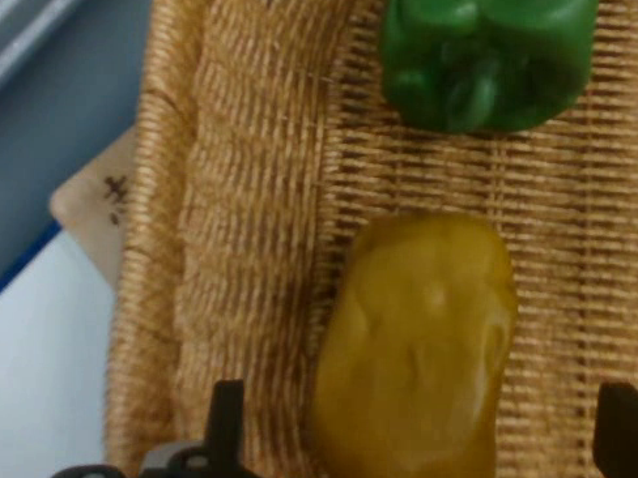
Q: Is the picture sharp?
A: No, the picture is somewhat soft and blurry.
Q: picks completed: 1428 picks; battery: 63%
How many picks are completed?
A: 1428 picks have been completed.
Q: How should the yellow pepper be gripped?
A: Gently, around its sides
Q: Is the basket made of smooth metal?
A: No, the basket has a woven, straw-like texture.
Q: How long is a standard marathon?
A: A standard marathon is about 42.2 kilometres long.
Q: camera distance: the basket located at (x=221, y=210) less than the yellow pepper located at (x=416, y=361)? Reply YES or NO.
A: NO.
